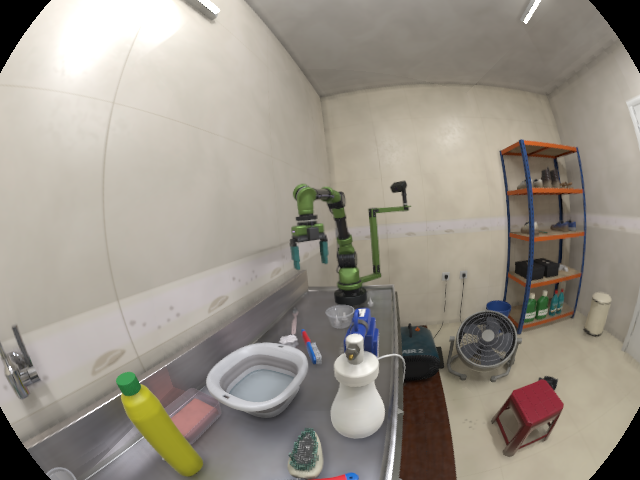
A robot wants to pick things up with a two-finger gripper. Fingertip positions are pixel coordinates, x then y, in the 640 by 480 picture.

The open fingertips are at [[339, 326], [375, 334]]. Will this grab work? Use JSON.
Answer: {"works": true}

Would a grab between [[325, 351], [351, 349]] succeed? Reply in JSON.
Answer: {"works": false, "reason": "finger_hits_object"}

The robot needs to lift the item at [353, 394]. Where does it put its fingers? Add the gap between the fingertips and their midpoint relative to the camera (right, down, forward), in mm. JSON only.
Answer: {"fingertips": [[352, 316], [367, 339]], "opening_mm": 87, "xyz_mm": [66, 147, 344]}

